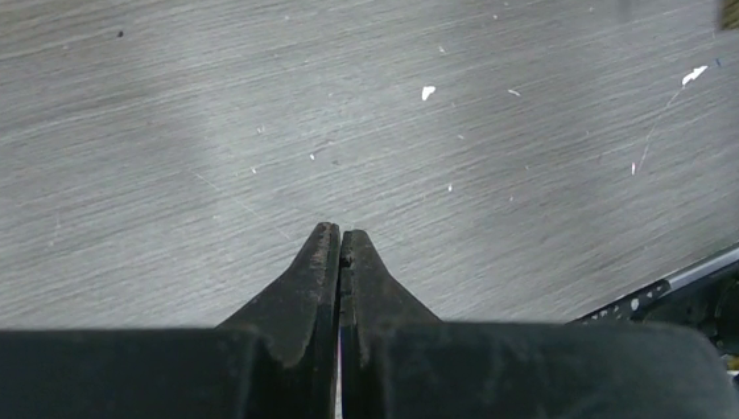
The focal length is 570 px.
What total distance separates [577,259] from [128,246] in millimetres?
305

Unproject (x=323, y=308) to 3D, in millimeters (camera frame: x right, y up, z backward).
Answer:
(-7, -16, -92)

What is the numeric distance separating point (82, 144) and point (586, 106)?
322mm

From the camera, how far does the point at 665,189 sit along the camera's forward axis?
1.468ft

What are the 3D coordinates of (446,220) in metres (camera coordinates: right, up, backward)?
(0.049, -0.006, -0.370)

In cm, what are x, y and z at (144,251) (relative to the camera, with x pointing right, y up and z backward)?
(-11.8, -2.2, -29.6)

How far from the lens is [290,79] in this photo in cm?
31.1

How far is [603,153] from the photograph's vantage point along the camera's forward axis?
414 millimetres

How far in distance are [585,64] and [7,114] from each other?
0.35m

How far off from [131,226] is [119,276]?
27 millimetres

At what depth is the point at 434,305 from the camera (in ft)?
1.24

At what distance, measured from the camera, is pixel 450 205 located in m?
0.37

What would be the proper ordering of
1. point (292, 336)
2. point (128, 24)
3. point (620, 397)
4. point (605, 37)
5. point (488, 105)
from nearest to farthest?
point (620, 397), point (292, 336), point (128, 24), point (488, 105), point (605, 37)

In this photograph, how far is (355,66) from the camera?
325 millimetres

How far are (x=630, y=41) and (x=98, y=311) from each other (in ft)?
1.27

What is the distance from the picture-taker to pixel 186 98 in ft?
0.95

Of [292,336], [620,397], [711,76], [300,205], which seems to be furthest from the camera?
[711,76]

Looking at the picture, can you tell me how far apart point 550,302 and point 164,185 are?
280 mm

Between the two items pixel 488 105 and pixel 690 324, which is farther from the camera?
pixel 690 324

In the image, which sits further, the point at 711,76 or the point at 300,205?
the point at 711,76

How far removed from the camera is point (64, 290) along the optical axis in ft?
0.93

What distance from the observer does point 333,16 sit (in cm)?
31.4
